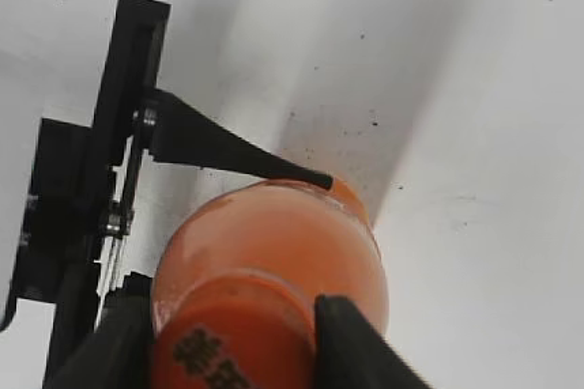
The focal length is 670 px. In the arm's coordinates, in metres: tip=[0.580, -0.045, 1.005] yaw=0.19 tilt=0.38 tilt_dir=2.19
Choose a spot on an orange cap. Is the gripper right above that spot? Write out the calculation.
Orange cap: at (232, 378)
Going straight down, the gripper lands at: (234, 350)
Error right in the image ~ 0.001 m
Error up in the image ~ -0.002 m
Image right, in the arm's axes = (cos(yaw), sin(yaw)) = (cos(0.19), sin(0.19)) = (0.982, 0.189)
Image up, in the arm's axes = (-sin(yaw), cos(yaw)) = (-0.189, 0.982)
Move = error right * image right + error up * image up = 0.001 * (0.982, 0.189) + (-0.002) * (-0.189, 0.982) = (0.001, -0.002) m
Target = tip + move = (0.580, -0.045) + (0.001, -0.002) = (0.581, -0.047) m
Distance to move = sqrt(0.001**2 + (-0.002)**2) = 0.002 m
Lined up (within 0.02 m)? 0.002 < 0.02, so yes
